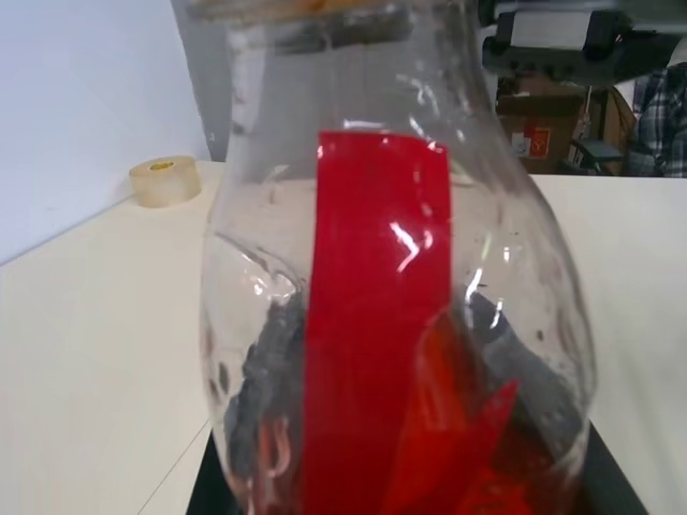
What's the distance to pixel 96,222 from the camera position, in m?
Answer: Close to 0.67m.
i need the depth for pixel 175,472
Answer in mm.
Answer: That's 274mm.
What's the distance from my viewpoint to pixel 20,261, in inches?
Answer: 23in from the camera.
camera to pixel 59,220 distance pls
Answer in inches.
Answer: Maybe 24in.
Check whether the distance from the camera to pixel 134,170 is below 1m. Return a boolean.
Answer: true
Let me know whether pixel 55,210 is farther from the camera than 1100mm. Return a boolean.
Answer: false
